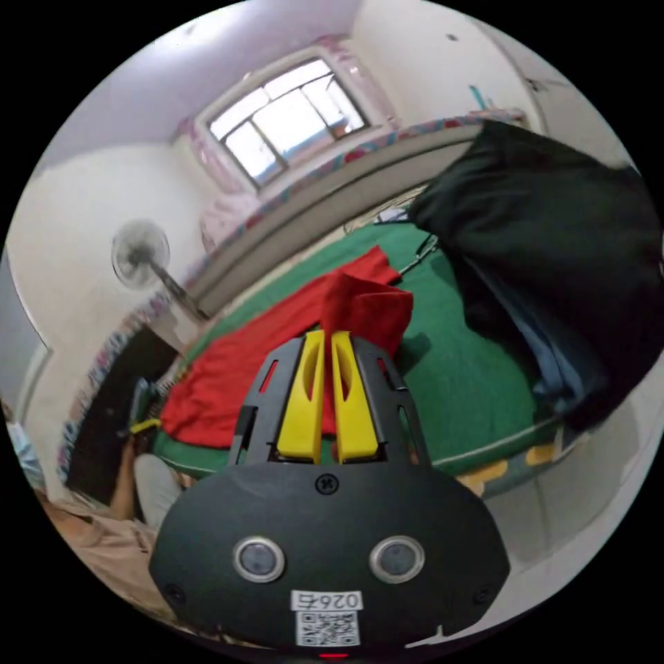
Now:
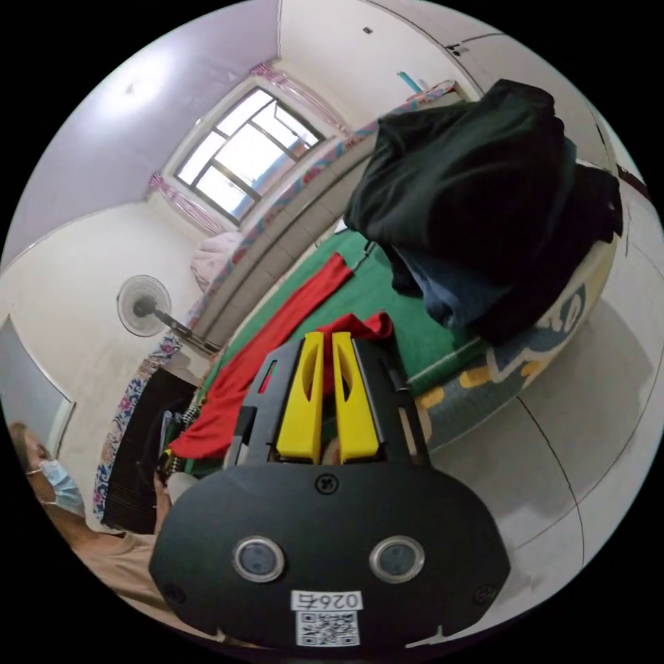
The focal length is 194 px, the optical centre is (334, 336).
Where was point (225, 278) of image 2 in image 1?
[233, 241]
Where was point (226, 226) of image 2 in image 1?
[245, 188]
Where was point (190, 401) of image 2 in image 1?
[168, 368]
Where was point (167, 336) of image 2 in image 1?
[159, 292]
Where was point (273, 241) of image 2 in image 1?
[296, 212]
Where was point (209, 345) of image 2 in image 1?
[201, 310]
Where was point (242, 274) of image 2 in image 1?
[253, 240]
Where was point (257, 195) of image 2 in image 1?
[286, 164]
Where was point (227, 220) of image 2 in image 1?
[247, 182]
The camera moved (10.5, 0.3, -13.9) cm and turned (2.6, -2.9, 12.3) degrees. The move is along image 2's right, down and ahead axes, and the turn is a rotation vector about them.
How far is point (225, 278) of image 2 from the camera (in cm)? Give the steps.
Match in image 1: (233, 241)
Lens distortion: too large to triangulate
Depth by eye: about 156.7 cm
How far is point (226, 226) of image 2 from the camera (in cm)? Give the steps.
Match in image 1: (245, 188)
Lens distortion: too large to triangulate
Depth by eye: about 294.7 cm
